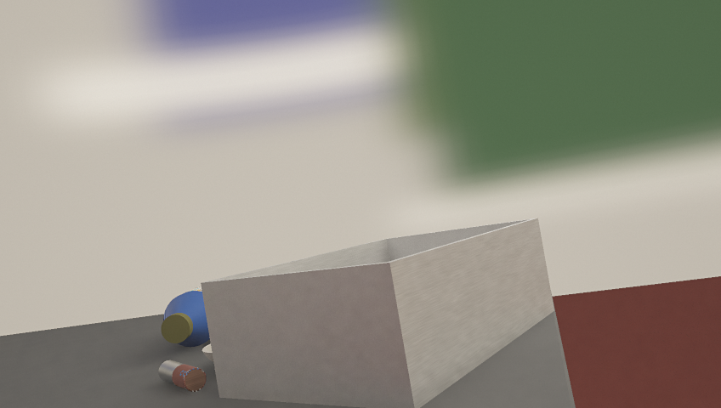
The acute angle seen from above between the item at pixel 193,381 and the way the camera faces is 37 degrees.
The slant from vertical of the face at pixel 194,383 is 0 degrees.
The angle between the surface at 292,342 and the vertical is 0 degrees.
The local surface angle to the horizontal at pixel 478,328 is 90 degrees.
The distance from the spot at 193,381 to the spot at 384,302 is 8 inches.
